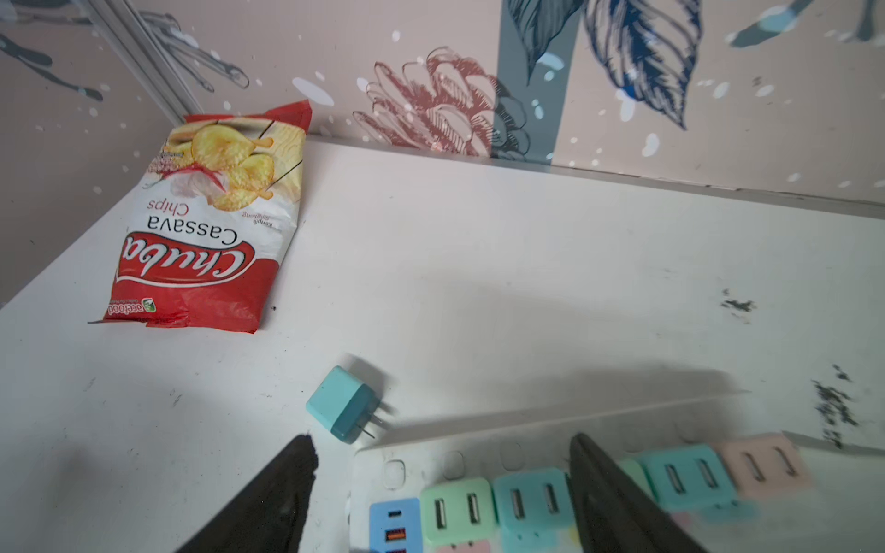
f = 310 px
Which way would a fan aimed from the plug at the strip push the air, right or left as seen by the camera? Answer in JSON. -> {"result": "right"}
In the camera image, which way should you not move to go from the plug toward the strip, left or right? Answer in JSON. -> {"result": "left"}
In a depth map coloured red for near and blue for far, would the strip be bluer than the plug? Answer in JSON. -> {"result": "no"}
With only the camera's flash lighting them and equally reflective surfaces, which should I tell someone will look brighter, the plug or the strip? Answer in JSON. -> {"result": "the strip"}
